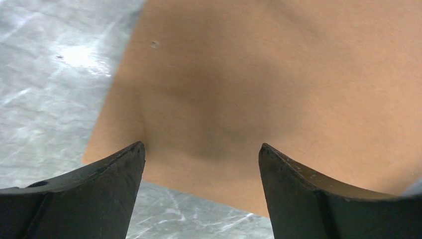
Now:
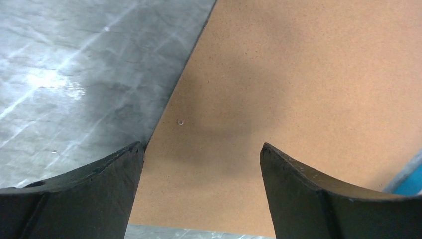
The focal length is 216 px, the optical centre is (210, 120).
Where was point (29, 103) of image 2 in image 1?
out of view
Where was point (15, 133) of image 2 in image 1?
[19, 26]
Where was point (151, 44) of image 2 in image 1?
out of view
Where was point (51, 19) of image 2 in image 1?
out of view
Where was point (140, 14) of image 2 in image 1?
out of view
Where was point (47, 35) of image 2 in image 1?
out of view
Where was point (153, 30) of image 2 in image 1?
out of view
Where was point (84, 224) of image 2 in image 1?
on the gripper
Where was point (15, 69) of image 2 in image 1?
out of view
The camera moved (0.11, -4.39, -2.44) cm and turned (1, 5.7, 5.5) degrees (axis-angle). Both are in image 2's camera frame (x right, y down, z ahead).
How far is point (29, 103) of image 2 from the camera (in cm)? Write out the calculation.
In image 1: out of view, so can't triangulate
Depth by eye ≈ 11.9 cm
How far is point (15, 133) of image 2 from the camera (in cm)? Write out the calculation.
In image 1: (19, 26)
Lens distortion: small
Corrected for the turn = (19, 26) rotated by (-1, -5.7, -5.5) degrees = (-31, 43)
Shift in y = 43 - 133 = -90 px
Pixels from centre = 43 - 120 = -77 px
Depth = (focal length * move down - pixels from centre * move ahead) / shift = (216 * (-4.39) - (-77) * (-2.44)) / (-90) = (-948.24 - 187.88) / (-90) = -1136.12 / (-90) = 12.6 cm
